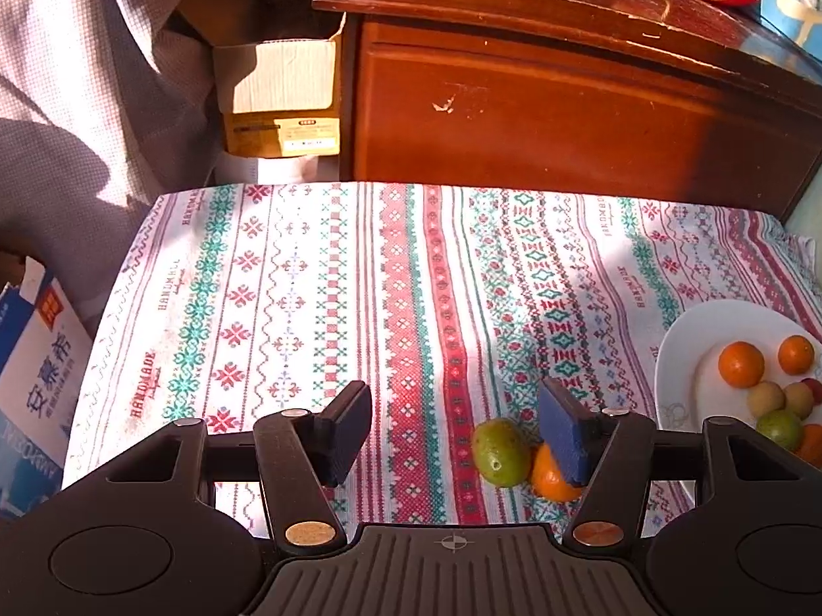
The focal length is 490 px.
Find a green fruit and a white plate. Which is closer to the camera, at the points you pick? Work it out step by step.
Green fruit: at (500, 446), depth ≈ 22.2 cm
White plate: at (690, 389), depth ≈ 27.6 cm
Compare the depths: 22.2 < 27.6
Closer to the camera: green fruit
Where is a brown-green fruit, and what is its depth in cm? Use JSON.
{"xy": [763, 398], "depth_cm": 26.1}
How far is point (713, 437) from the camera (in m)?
0.08
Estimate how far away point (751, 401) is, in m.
0.27
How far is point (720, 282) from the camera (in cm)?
36.5
